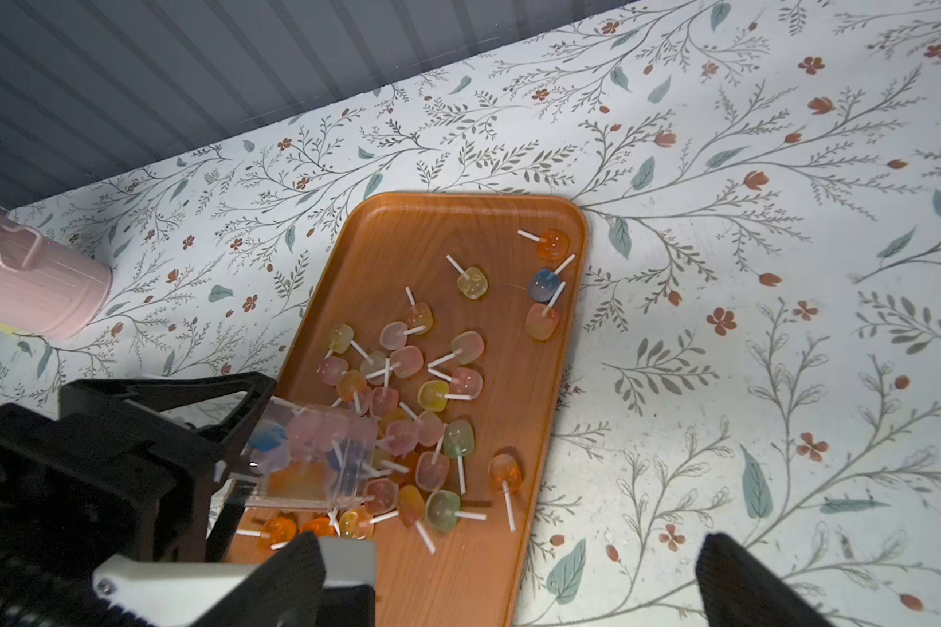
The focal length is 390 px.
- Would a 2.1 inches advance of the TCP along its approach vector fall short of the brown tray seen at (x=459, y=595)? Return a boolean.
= true
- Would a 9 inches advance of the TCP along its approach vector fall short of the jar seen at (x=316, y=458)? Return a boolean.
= false
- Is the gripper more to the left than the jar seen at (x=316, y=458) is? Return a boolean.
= false
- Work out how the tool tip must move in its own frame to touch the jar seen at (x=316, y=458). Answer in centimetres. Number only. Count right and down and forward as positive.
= [-10.9, 5.8, 9.5]
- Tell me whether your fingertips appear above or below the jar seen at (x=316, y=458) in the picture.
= below
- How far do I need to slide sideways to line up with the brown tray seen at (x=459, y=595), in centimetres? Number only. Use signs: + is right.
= -3.4
